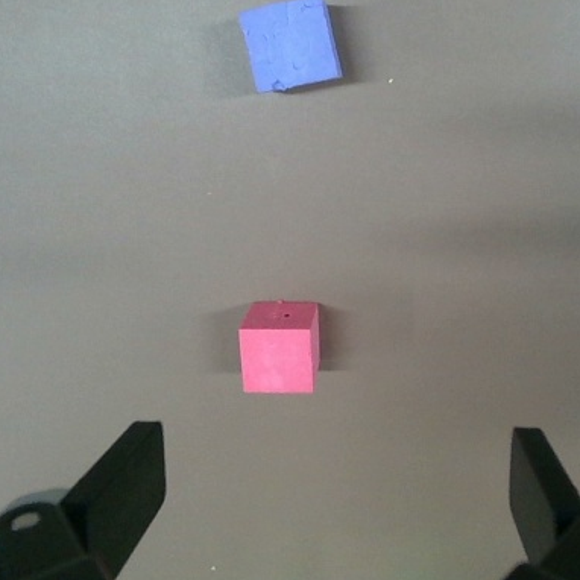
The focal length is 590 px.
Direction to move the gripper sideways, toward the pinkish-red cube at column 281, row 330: left.
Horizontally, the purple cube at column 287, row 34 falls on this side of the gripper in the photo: left
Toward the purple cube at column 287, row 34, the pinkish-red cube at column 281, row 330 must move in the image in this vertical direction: up.
